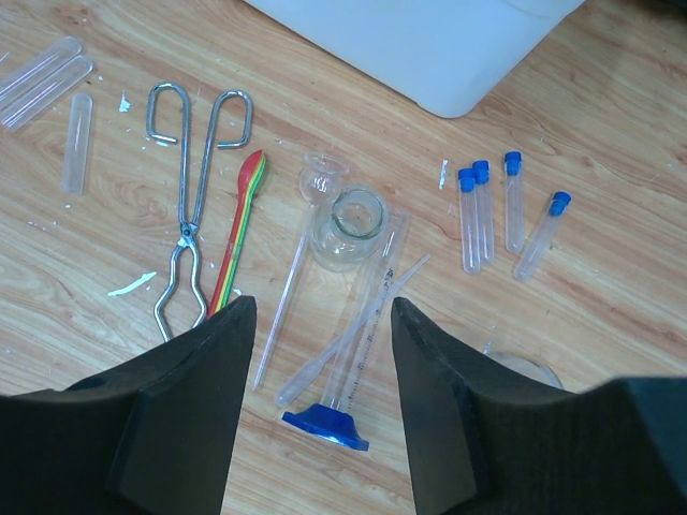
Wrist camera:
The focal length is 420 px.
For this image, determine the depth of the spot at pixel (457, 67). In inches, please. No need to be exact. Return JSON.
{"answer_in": 11}
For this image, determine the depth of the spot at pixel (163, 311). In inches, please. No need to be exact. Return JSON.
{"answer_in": 11}
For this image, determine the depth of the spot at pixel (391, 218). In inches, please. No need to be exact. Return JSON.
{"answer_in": 13}
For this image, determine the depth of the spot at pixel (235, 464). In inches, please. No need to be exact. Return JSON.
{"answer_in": 11}
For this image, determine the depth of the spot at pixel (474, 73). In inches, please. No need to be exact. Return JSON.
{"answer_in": 11}
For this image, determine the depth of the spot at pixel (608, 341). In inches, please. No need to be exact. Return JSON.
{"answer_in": 13}
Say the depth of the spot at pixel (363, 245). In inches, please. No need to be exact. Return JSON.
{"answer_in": 10}
